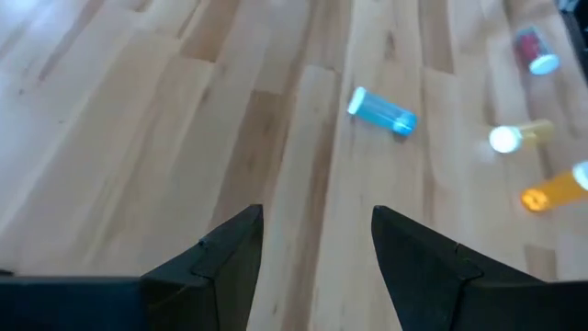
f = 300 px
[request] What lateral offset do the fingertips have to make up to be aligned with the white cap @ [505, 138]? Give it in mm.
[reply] About 200 mm to the right.
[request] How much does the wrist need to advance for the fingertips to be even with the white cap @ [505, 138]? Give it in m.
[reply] Something like 0.193 m.
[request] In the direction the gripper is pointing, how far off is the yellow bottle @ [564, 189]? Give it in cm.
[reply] 13.4 cm.
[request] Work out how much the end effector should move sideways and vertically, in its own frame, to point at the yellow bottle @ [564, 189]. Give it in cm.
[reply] The gripper should go 21.8 cm to the right and 4.7 cm down.
